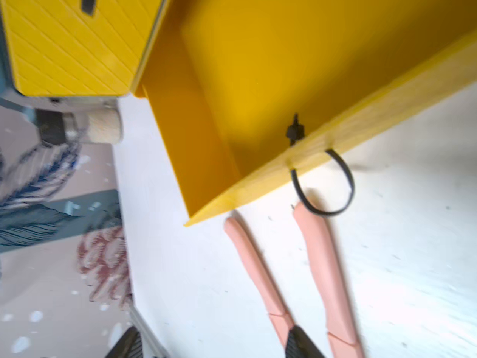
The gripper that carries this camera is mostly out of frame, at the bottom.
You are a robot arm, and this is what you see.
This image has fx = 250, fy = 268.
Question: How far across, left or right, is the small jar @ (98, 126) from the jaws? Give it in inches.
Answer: Left: 7.9 inches

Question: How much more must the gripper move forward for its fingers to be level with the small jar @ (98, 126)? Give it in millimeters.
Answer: 384 millimeters

